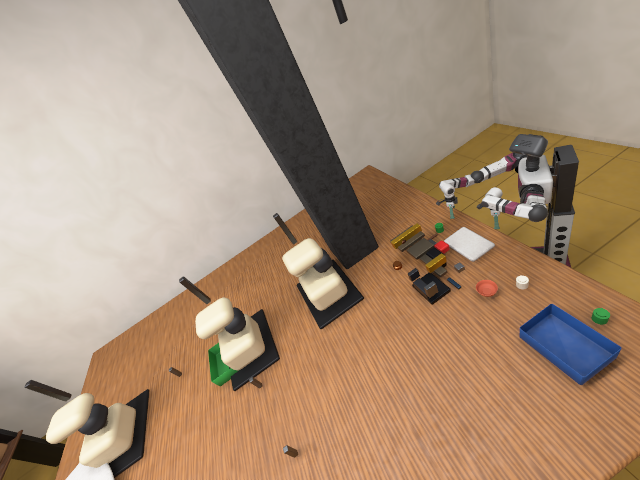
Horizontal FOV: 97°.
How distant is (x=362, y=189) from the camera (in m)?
3.099

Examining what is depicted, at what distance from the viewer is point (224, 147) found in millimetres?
2928

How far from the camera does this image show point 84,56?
2.219 metres

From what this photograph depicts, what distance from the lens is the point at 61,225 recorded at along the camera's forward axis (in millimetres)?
2696

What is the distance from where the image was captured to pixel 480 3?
3.261m

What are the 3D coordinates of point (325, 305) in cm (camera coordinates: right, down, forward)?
(4.0, 48.2, 210.2)

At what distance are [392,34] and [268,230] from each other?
2571 millimetres

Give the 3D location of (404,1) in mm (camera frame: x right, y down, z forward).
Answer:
(868, -2451, 2935)

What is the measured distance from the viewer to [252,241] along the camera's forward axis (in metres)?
3.579

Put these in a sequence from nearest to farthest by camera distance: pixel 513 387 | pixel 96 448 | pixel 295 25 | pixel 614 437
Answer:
pixel 614 437, pixel 513 387, pixel 96 448, pixel 295 25

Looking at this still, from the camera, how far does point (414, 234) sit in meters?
2.067

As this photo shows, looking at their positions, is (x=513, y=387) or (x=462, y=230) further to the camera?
(x=462, y=230)

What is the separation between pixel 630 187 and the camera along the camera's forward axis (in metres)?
2.651

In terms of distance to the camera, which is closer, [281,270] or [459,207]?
[281,270]

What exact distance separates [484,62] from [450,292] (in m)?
3.410

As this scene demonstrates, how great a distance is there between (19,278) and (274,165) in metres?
2.729

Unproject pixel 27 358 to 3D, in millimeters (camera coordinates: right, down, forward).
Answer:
(-3250, 1317, 3174)

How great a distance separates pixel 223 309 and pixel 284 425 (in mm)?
814

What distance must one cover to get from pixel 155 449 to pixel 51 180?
2379 mm

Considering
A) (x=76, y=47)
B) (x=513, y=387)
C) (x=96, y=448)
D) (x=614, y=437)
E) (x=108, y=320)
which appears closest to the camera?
(x=614, y=437)

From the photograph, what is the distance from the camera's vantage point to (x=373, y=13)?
2875mm

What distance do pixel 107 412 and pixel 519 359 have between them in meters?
2.636

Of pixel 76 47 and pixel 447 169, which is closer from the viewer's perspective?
pixel 76 47
